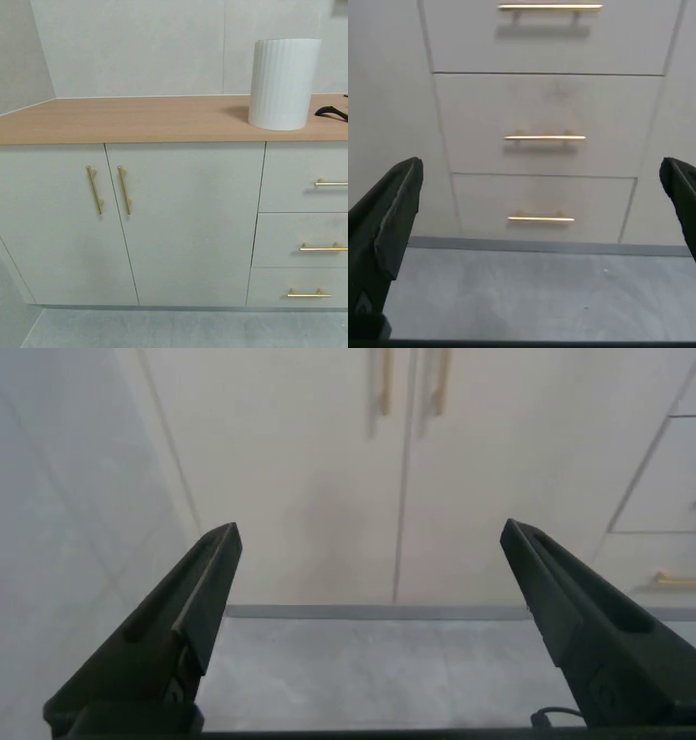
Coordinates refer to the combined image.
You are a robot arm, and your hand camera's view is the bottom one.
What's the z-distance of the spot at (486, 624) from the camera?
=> 89.4 centimeters.
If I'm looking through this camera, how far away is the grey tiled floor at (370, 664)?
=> 82.2 centimeters.
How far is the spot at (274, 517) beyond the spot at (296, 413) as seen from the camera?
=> 11.6 centimeters.
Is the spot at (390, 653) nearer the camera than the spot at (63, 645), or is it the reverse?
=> The spot at (63, 645).
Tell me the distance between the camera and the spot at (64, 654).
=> 44.7 centimeters.
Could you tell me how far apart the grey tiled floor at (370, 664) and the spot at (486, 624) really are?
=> 32.0 centimeters.
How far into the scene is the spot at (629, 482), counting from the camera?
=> 61.3 centimeters.
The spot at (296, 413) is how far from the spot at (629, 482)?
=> 59.0 centimeters.
